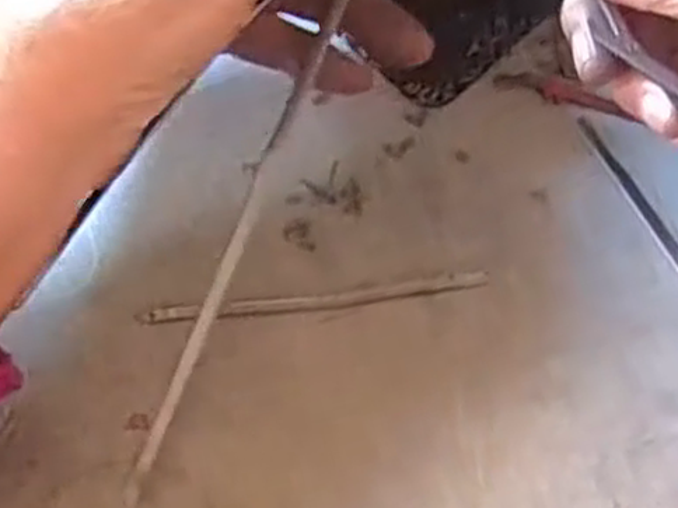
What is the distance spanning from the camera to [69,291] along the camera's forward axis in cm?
28.8

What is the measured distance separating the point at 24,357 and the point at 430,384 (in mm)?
113

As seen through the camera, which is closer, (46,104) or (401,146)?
(46,104)

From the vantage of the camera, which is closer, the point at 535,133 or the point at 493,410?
the point at 493,410

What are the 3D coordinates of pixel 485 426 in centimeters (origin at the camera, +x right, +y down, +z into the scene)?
(4.0, 4.7, 28.0)

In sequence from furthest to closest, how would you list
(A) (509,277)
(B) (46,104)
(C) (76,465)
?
1. (A) (509,277)
2. (C) (76,465)
3. (B) (46,104)

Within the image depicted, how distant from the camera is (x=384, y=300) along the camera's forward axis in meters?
0.290

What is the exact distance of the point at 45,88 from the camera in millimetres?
197

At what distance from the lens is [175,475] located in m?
0.268

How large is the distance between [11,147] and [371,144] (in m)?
0.136

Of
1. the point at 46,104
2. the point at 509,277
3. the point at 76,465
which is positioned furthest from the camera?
the point at 509,277

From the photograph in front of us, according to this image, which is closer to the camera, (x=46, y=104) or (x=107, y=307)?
(x=46, y=104)

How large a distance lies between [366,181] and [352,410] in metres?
0.070

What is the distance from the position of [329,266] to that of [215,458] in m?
0.063

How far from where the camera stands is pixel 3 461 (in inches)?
10.49

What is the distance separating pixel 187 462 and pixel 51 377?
0.148 ft

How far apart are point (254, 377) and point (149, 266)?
4.4cm

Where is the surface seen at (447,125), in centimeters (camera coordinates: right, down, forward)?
(3.3, -3.9, 31.6)

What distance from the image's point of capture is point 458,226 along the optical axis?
0.301 metres

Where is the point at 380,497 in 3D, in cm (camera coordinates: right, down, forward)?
(1.1, 6.5, 27.2)

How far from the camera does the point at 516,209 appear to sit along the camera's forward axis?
30.5 cm

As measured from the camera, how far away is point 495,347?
0.287 m

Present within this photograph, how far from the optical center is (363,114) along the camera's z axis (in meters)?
0.315
